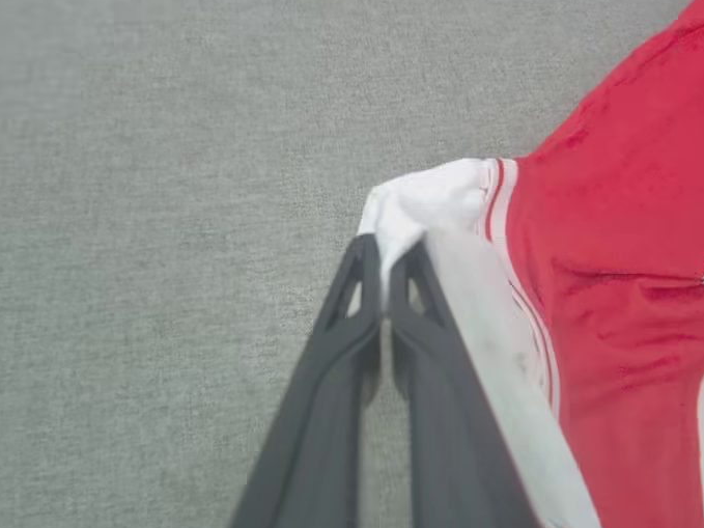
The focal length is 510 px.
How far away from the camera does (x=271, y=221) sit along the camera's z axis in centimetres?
23.8

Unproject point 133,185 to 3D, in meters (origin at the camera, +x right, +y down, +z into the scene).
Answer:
(-0.100, -0.037, 0.245)

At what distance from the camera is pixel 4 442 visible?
0.668 ft

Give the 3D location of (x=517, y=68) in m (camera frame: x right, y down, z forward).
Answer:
(0.096, -0.113, 0.276)

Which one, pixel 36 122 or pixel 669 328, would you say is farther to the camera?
pixel 36 122

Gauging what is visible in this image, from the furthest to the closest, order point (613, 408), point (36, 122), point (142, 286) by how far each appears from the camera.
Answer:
point (36, 122), point (142, 286), point (613, 408)

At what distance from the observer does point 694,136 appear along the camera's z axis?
10.27 inches

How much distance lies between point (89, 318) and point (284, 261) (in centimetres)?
8.0

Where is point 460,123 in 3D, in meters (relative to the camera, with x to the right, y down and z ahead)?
(0.058, -0.074, 0.260)

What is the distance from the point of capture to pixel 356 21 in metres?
0.291

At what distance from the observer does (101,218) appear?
0.783 ft

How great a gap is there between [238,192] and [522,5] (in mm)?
214

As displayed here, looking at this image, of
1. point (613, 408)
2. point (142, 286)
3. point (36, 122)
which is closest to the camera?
point (613, 408)

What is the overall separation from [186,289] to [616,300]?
186 millimetres

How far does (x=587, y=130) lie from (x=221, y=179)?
191 mm

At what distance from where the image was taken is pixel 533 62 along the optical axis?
27.9cm

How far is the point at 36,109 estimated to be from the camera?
263mm

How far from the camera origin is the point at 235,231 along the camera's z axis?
236 millimetres

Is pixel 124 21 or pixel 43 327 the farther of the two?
pixel 124 21

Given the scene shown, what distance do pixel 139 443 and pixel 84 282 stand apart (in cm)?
7.1

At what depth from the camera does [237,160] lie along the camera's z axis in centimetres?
25.0

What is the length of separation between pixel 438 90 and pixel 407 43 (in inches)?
1.55

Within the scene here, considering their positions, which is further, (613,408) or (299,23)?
(299,23)
